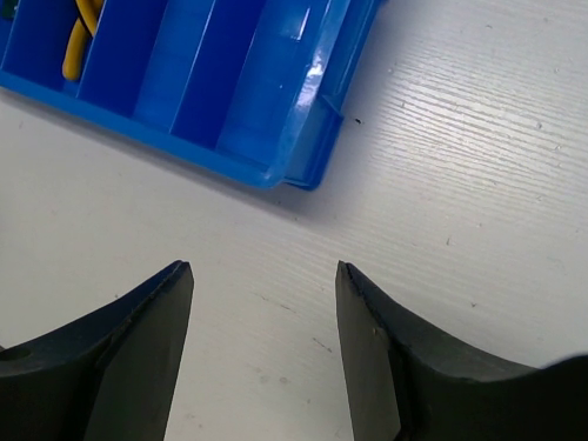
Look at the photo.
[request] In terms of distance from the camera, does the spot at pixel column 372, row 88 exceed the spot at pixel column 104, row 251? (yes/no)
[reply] no
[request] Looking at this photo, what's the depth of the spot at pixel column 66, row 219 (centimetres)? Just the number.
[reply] 39.9
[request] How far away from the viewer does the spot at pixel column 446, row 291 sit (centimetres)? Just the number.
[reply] 29.1
